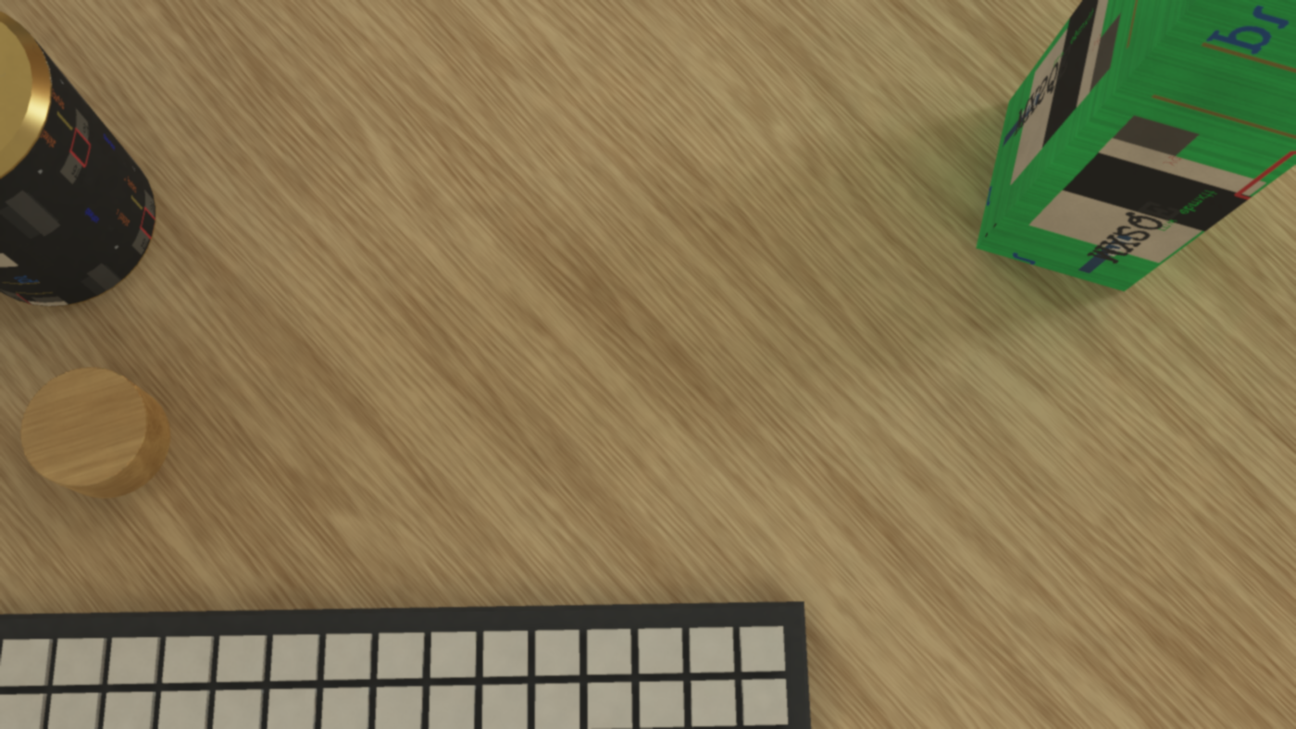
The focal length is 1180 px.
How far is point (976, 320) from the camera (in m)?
0.498
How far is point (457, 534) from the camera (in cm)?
46.0
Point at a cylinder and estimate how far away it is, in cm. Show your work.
Position in the image: (95, 433)
Endpoints: (69, 487), (124, 377)
Size in the image = sqrt((124 - 69)**2 + (487 - 377)**2) = 123 px
True size ~ 4.4 cm
Depth = focal length * true size / size in the image = 1180 * 4.4 / 123 = 42.2 cm
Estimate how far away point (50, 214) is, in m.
0.410
